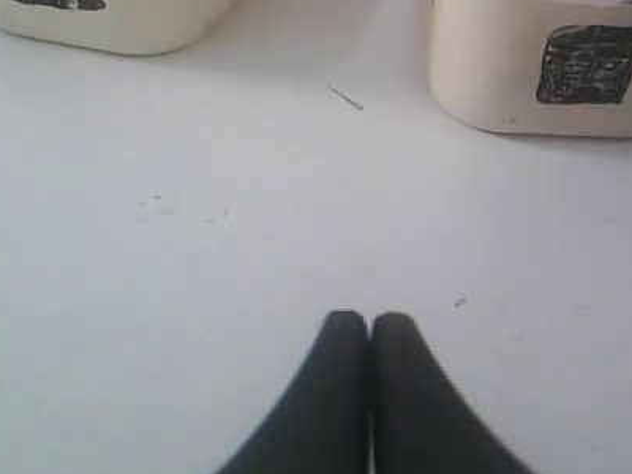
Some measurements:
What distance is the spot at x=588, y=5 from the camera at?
39.1 centimeters.
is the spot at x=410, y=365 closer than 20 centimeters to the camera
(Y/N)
Y.
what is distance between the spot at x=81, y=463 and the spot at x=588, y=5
31.6 centimeters.
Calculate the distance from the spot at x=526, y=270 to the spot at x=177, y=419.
17.6 centimeters.
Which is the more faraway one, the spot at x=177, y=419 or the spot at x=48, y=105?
The spot at x=48, y=105.
